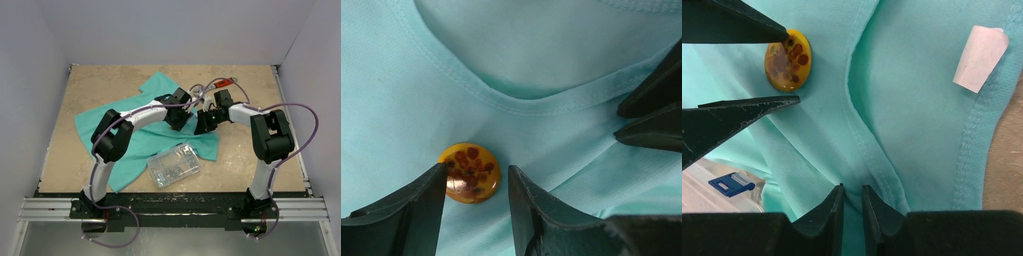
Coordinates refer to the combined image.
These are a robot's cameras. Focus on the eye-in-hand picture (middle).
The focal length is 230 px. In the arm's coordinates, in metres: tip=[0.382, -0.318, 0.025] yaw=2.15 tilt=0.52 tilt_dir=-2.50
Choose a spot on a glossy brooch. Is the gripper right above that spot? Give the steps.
Glossy brooch: pixel (468, 172)
Where the gripper would land: (477, 166)
Error right in the picture ≈ -0.005 m
Error up in the picture ≈ -0.004 m
Picture right, in the arm's axes = (cos(yaw), sin(yaw)) = (cos(2.15), sin(2.15)) = (-0.547, 0.837)
Picture up, in the arm's axes = (-sin(yaw), cos(yaw)) = (-0.837, -0.547)
Move = error right · picture right + error up · picture up = -0.005 · (-0.547, 0.837) + (-0.004) · (-0.837, -0.547) = (0.006, -0.002) m
Goal = tip + move = (0.382, -0.318) + (0.006, -0.002) = (0.388, -0.320) m
Length of the move = √(0.006² + (-0.002)²) = 0.006 m
Lined up (within 0.02 m)? 0.006 < 0.02, so yes
